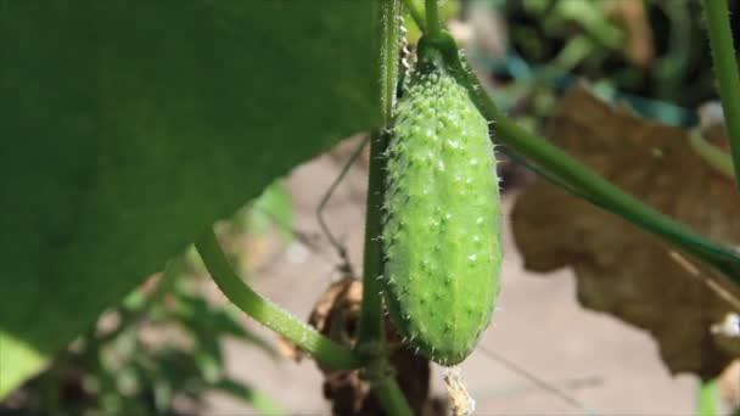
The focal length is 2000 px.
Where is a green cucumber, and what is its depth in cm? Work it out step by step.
Location: (439, 219)
Endpoints: (437, 61), (444, 363)
Size in the image = √((444 - 437)² + (363 - 61)²) = 302 px
Physical size ≈ 7.8 cm
Depth = focal length × physical size / size in the image = 2000 × 7.8 / 302 = 51.7 cm
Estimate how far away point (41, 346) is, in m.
0.416
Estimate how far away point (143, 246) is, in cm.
42.9
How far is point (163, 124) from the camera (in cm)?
43.2
